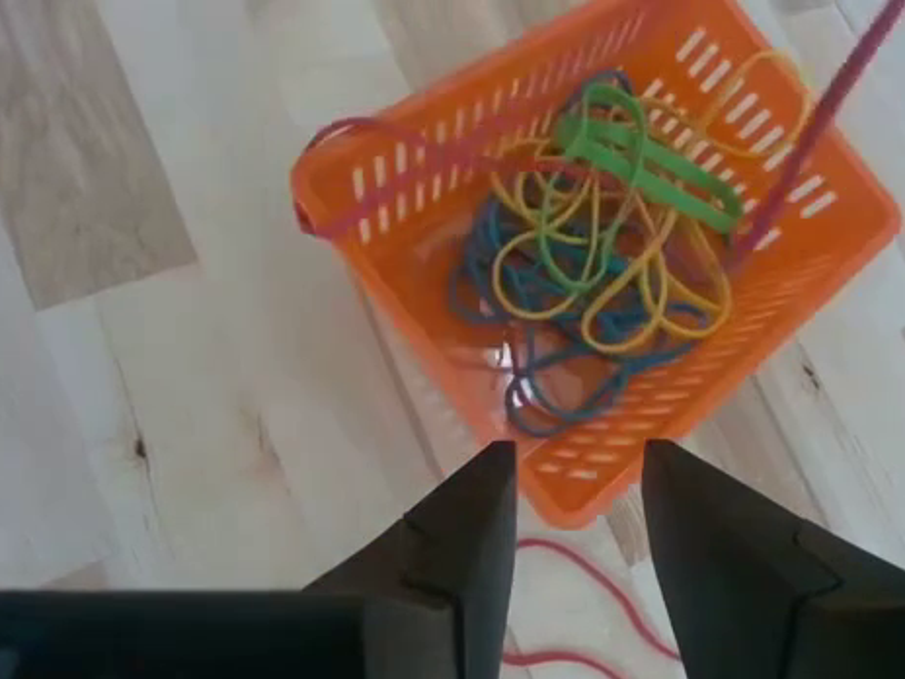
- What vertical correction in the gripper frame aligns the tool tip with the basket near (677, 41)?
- 0.081 m up
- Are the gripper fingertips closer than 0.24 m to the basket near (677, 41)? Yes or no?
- yes
